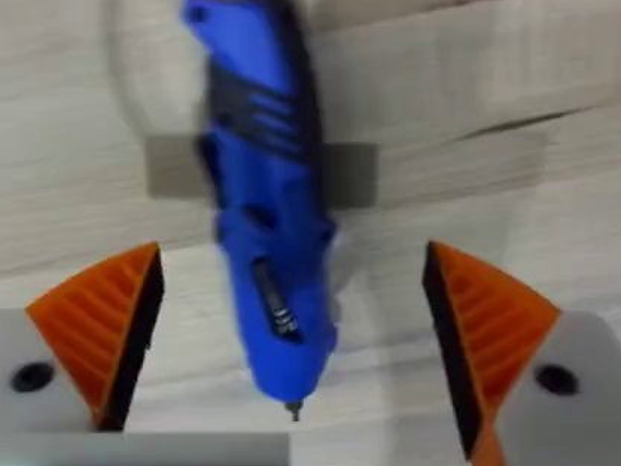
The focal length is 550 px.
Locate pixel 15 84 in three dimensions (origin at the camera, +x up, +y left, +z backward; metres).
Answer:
(0.068, 0.135, -0.243)

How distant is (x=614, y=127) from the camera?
26.9cm

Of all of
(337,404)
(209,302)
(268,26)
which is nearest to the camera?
(268,26)

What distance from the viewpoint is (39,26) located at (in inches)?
9.19

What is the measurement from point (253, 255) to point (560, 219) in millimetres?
162

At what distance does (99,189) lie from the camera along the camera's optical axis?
0.880 feet

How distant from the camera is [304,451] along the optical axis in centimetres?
36.0

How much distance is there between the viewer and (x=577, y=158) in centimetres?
27.5

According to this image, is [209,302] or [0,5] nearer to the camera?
[0,5]

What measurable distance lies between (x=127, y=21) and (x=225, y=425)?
24.4 cm

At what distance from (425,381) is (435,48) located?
0.195m

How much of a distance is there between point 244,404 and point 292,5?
235 millimetres

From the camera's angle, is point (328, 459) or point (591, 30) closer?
point (591, 30)

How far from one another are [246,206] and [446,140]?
0.340 ft

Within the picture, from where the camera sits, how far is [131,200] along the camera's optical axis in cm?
27.2

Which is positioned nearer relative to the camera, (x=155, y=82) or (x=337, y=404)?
(x=155, y=82)

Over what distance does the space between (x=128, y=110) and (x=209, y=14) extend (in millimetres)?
71

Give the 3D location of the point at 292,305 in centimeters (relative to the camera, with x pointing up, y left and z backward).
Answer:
(-3.4, 0.9, -25.4)

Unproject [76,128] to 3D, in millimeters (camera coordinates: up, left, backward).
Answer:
(50, 111, -254)

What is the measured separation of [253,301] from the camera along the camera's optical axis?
254 mm

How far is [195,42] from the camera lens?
240 mm

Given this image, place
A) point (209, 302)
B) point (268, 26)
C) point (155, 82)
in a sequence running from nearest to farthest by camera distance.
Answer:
point (268, 26)
point (155, 82)
point (209, 302)

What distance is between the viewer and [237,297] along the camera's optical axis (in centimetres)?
25.9
